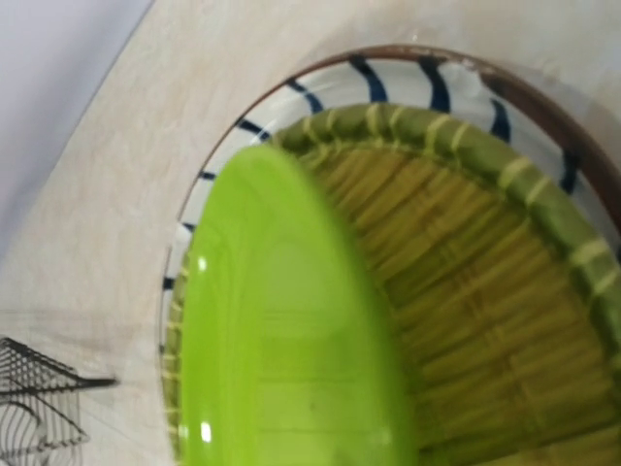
Operator: How far does the surface at x=189, y=278 lie from the point of view of this shot, in millimetres? Number only.
Robot: 188
Operator: What's the depth of the surface at x=542, y=212 in this frame, in millimetres? Number only.
Robot: 90
Operator: How far back from the lens is the surface at x=224, y=163, in millimetres? Number only.
Robot: 200
